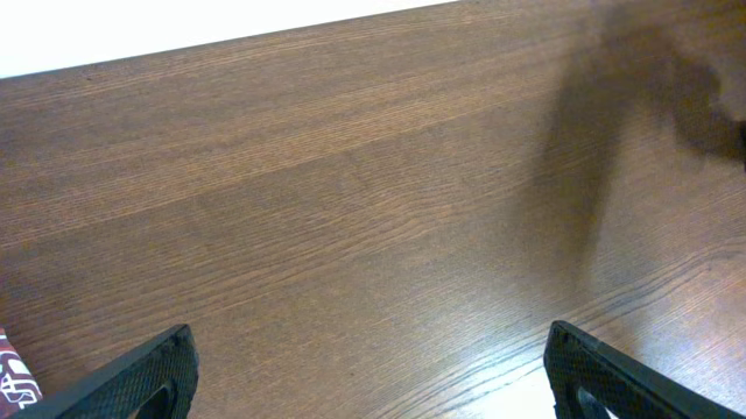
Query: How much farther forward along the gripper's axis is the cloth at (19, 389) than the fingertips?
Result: Approx. 4 inches
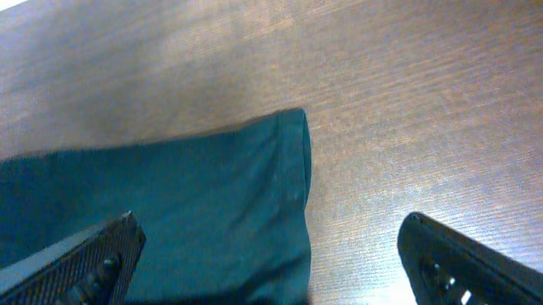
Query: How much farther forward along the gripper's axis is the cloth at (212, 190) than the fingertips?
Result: Approx. 6 inches
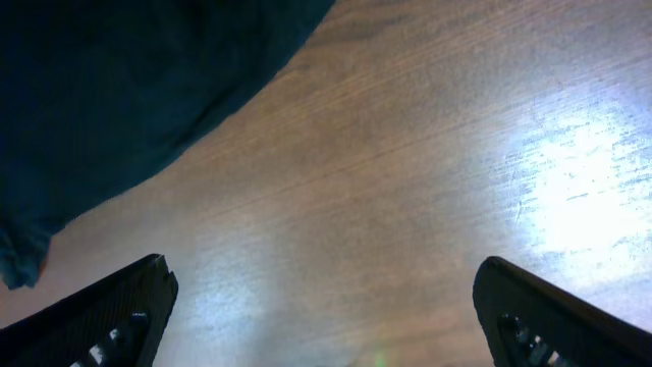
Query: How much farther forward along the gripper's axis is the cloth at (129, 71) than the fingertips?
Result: Approx. 7 inches
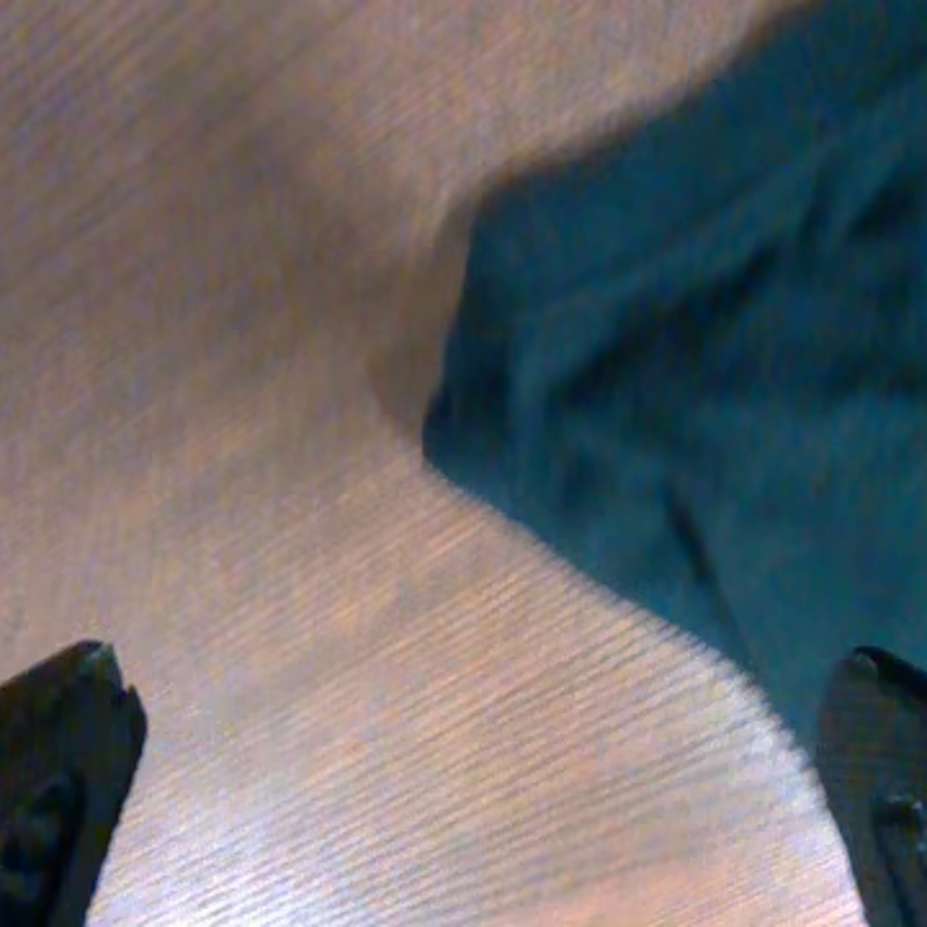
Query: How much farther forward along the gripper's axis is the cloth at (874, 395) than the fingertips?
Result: Approx. 3 inches
